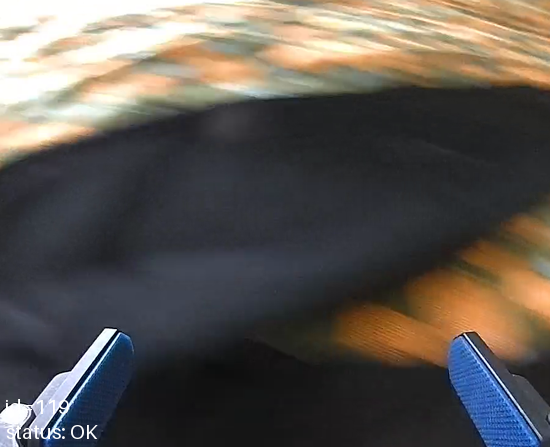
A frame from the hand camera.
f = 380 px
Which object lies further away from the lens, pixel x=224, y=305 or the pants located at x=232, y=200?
The pants located at x=232, y=200.
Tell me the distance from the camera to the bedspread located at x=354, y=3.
50.4 centimetres.
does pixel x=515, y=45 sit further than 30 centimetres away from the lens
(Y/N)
Y.
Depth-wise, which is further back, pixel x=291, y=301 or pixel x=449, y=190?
Pixel x=449, y=190.
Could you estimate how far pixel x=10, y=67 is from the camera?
35.4 centimetres.
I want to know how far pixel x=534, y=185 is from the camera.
26.4 centimetres.
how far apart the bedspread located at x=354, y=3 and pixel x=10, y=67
49.5 centimetres.
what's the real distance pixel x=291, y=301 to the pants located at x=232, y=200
8.1 centimetres.
